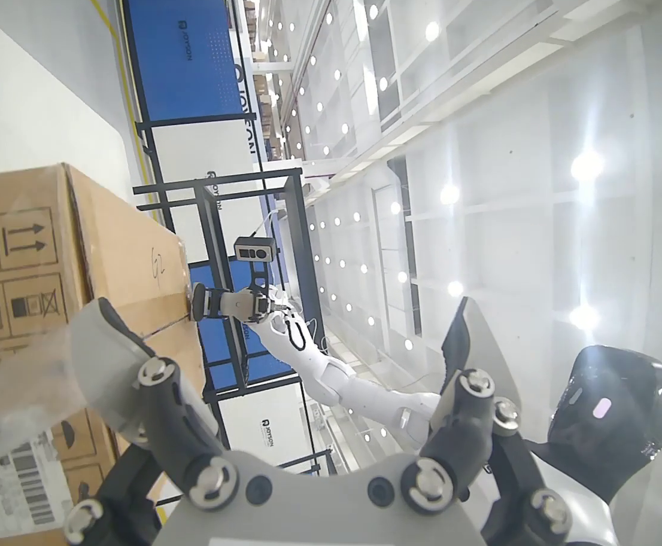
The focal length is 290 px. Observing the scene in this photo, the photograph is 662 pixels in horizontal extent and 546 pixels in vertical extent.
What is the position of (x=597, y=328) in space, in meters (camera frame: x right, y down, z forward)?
(4.132, 0.841, 4.291)

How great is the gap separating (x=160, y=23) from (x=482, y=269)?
5650 millimetres

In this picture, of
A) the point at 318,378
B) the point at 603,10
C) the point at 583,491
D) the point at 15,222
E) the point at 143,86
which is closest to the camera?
the point at 15,222

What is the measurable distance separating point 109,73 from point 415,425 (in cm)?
326.9

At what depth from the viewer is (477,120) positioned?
4879mm

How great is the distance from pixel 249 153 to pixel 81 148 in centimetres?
284.1

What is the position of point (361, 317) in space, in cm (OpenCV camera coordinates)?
(70.3, 103.5, 668.2)

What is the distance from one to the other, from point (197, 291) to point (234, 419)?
3.457 m

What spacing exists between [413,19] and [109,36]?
4271 mm

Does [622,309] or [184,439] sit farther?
[622,309]

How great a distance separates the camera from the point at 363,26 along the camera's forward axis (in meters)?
4.798

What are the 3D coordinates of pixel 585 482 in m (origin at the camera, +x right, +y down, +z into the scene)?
(0.422, 0.344, 0.427)

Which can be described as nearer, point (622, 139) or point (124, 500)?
point (124, 500)

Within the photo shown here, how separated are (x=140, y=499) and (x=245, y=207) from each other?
3.275 meters

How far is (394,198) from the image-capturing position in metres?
5.767

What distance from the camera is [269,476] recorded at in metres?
0.054

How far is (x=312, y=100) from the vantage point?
6.242m

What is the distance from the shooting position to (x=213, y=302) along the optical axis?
1.486ft

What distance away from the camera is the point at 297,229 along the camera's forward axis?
113.9cm

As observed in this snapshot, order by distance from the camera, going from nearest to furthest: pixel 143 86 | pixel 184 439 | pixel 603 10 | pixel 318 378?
pixel 184 439, pixel 318 378, pixel 143 86, pixel 603 10

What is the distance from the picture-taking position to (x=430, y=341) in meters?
5.719

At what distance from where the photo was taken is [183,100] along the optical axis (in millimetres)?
2851

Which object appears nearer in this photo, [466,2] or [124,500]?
[124,500]
